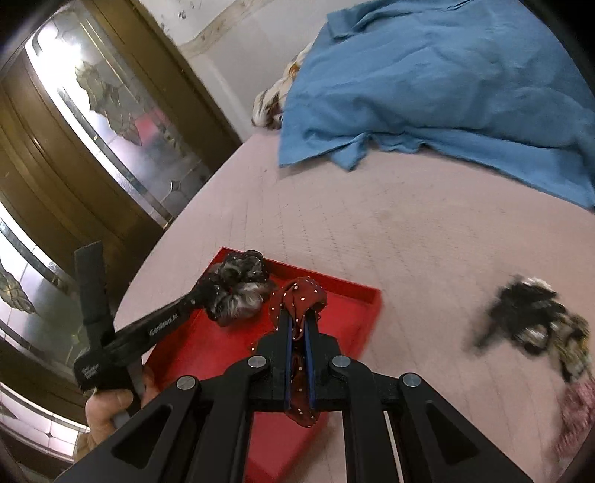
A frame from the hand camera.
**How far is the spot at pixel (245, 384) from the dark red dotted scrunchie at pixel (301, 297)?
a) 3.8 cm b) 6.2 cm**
b

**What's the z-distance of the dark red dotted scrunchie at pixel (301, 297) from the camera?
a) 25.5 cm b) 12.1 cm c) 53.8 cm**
b

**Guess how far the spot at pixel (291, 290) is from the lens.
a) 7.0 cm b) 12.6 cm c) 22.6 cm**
b

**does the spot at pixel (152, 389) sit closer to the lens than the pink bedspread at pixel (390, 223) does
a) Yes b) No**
a

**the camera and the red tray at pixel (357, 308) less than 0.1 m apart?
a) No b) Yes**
a

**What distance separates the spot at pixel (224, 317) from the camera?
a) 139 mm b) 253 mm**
b

